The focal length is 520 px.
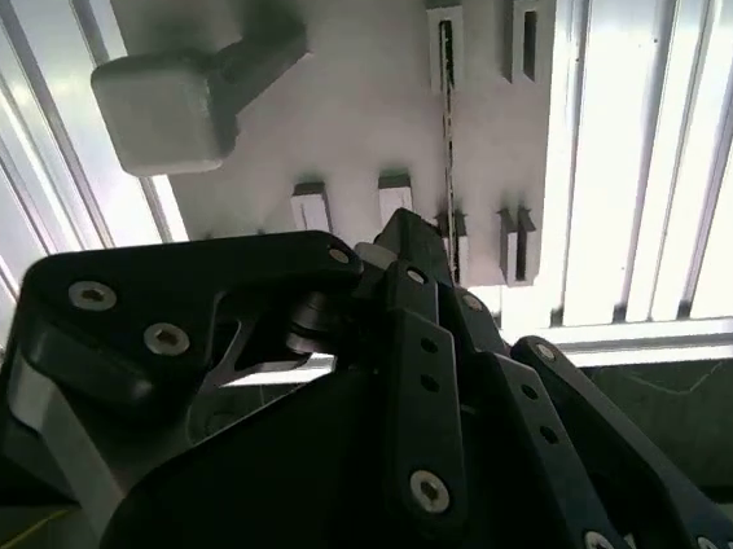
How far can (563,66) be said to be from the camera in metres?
0.25

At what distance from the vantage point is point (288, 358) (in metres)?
0.11

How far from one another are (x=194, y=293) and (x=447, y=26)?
7.23 inches

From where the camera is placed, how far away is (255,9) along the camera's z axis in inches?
9.42

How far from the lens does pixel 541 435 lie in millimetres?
84

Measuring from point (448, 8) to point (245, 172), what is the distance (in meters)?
0.14

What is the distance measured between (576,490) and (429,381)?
27 mm

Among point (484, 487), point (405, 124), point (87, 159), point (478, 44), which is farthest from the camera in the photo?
point (87, 159)

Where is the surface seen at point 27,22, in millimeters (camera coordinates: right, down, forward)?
(-169, -126, 256)

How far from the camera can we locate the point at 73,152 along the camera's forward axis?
0.960 ft

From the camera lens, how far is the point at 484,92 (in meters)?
0.25

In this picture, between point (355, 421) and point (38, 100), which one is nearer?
point (355, 421)

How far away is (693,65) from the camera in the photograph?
0.24 m

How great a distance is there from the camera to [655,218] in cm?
29.0

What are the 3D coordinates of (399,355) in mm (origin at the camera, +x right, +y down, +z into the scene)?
(6, 14, 89)

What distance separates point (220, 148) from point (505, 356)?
0.09 metres

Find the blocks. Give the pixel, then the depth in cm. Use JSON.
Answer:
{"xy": [434, 51], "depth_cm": 22.5}

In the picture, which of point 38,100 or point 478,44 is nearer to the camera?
point 478,44
